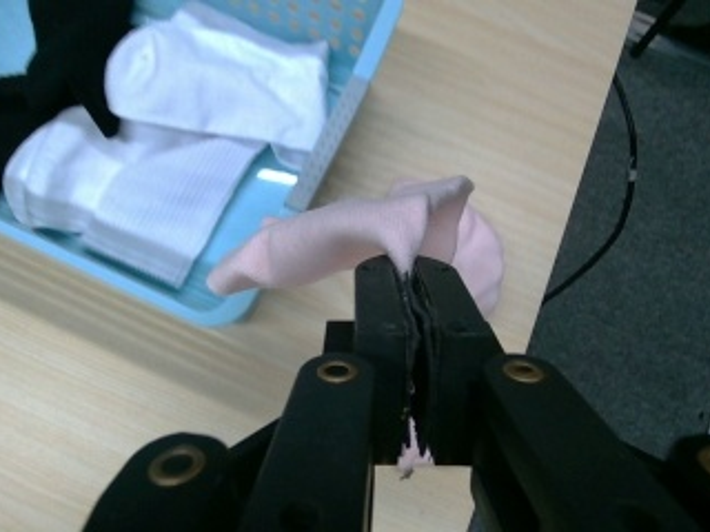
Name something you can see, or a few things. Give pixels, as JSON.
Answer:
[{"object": "pink sock", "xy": [378, 238]}]

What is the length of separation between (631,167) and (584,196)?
0.13m

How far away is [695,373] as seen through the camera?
3.063ft

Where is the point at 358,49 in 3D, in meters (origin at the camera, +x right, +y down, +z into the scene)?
(0.002, -0.142, 0.316)

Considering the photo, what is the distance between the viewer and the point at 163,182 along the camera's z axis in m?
0.30

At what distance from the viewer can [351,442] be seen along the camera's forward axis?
0.06 meters

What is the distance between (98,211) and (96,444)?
137 millimetres

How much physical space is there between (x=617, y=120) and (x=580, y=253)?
0.33m

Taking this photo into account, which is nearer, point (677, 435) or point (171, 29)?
point (171, 29)

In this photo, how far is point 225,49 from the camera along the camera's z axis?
31.5 centimetres

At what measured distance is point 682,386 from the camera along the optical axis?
3.041 feet

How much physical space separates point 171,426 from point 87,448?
48 millimetres

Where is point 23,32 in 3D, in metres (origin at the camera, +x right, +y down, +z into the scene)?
(-0.231, -0.163, 0.335)

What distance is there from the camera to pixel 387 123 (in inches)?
13.13

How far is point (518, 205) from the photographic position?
32.4 cm

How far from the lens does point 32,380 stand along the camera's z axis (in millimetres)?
284

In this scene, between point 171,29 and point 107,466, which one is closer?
point 107,466
